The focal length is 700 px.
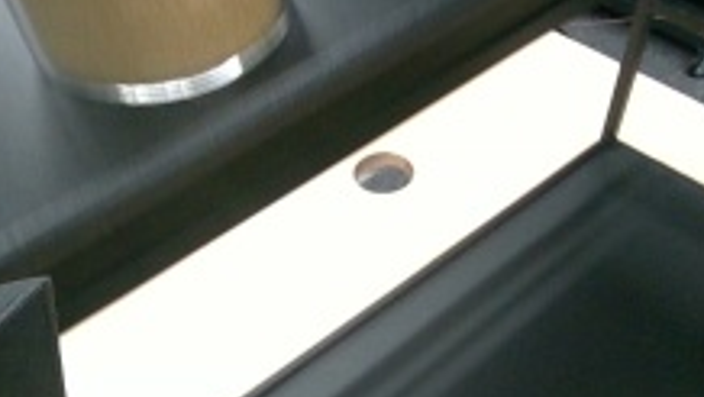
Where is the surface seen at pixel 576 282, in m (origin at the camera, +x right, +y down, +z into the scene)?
(0.153, 0.058, 0.484)

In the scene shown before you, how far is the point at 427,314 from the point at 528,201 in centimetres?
12.9

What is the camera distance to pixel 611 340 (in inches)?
17.65

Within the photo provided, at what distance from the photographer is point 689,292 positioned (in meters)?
0.471

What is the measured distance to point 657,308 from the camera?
0.463 metres

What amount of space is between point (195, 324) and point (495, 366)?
0.207 meters

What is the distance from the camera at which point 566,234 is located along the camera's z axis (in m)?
0.515

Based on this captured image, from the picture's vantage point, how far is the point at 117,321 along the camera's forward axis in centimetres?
49.0

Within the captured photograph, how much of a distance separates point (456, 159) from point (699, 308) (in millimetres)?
215

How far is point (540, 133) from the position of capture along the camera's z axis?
23.83 inches

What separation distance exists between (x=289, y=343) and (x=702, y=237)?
301mm

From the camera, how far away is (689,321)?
455 mm

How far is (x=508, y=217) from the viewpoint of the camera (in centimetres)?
52.9

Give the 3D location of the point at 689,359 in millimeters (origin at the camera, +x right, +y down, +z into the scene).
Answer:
(209, 100, 434)

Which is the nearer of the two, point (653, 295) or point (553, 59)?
point (653, 295)

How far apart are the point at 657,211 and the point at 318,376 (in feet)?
0.915

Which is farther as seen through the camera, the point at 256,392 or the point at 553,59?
the point at 553,59

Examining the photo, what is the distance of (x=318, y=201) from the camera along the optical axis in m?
0.562

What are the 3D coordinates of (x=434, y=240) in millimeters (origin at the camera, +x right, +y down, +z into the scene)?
(61, 32, 529)

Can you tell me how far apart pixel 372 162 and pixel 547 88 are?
0.595 ft
